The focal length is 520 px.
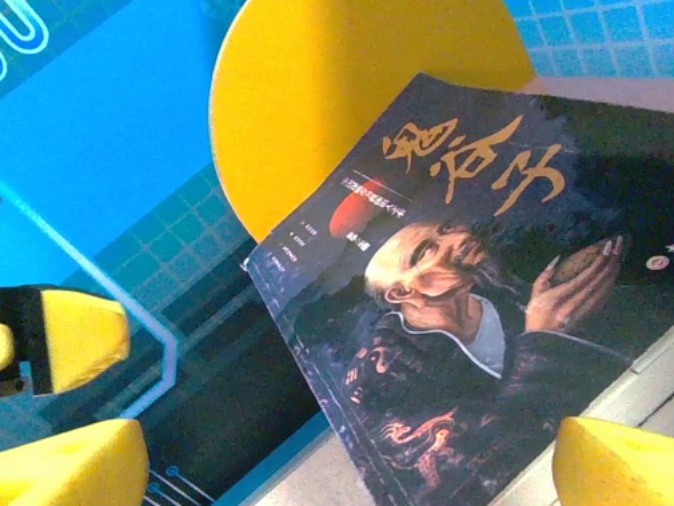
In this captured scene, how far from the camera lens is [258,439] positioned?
813 mm

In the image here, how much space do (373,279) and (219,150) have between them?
0.393 ft

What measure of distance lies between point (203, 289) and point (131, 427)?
24.81 inches

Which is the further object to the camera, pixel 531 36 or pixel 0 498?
pixel 531 36

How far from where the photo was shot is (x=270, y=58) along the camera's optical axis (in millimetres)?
266

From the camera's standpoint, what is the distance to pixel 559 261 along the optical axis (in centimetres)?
15.3

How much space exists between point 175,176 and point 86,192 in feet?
0.339

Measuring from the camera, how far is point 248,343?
0.752m

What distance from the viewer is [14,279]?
61.2 centimetres

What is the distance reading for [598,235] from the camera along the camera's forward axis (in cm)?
15.2

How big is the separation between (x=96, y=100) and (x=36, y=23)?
3.64 inches

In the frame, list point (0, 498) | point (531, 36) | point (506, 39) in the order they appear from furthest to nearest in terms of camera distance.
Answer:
point (531, 36) > point (506, 39) > point (0, 498)

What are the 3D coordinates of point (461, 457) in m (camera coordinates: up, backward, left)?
(-0.050, -0.128, -0.031)

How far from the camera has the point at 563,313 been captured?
5.47 inches

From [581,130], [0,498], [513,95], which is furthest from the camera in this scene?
[513,95]

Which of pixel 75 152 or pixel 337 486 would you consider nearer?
pixel 75 152

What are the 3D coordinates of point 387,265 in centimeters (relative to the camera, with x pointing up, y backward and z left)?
(-0.5, -20.7, -2.0)

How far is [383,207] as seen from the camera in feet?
0.789

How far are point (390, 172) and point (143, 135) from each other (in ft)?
1.468

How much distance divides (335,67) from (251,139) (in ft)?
0.194

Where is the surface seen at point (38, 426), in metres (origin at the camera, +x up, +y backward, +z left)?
(-0.226, -0.679, 0.390)

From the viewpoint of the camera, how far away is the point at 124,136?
607 millimetres

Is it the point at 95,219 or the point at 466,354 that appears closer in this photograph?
the point at 466,354
